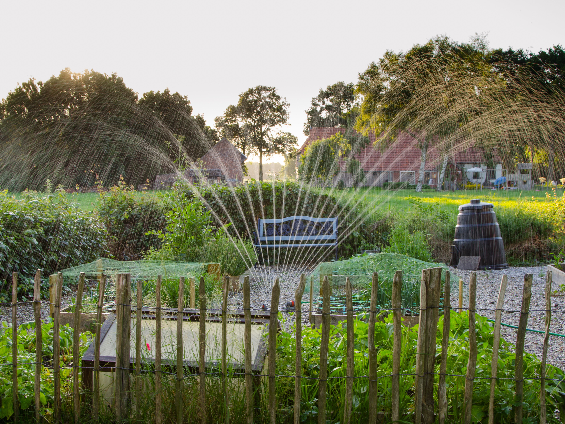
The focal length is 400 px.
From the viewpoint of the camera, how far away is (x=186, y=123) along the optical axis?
3525 cm

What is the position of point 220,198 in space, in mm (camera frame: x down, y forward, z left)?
(-310, 8961, 1403)

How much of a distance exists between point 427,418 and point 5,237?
5.42 m

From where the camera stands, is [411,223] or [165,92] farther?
[165,92]

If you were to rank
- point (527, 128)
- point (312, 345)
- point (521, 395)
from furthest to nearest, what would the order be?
1. point (527, 128)
2. point (312, 345)
3. point (521, 395)

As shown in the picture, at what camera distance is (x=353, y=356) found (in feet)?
6.58

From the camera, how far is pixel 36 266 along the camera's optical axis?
18.5 ft

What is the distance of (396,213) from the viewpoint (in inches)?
382

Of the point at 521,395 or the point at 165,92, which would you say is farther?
the point at 165,92

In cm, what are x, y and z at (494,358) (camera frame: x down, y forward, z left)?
(76, 204, -110)

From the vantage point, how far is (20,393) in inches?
90.8

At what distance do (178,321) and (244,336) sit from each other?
0.36 meters

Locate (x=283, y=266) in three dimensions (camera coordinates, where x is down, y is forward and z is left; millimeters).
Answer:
(1072, 7828, -15)

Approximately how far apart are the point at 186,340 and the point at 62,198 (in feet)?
17.4

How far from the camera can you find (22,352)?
256cm

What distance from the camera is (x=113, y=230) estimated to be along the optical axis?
9.04m

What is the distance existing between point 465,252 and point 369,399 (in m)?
6.09

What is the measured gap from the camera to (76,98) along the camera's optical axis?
98.7 ft

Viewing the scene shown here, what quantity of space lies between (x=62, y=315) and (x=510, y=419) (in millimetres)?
3791

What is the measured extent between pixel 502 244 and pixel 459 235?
0.81 meters

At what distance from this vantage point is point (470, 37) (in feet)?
68.2

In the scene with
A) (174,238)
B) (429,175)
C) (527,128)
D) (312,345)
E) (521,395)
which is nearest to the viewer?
(521,395)
